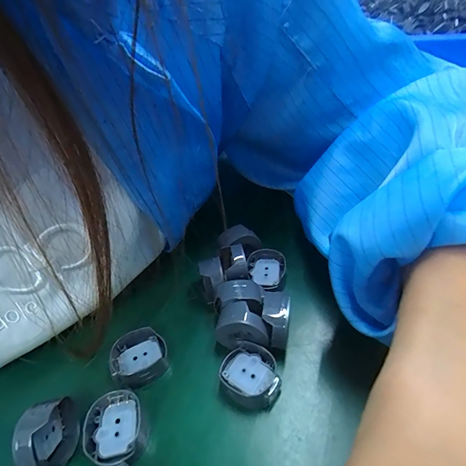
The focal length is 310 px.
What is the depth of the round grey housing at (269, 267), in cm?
19.8
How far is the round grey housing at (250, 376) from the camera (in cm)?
15.1
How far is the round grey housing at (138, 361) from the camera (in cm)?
16.6
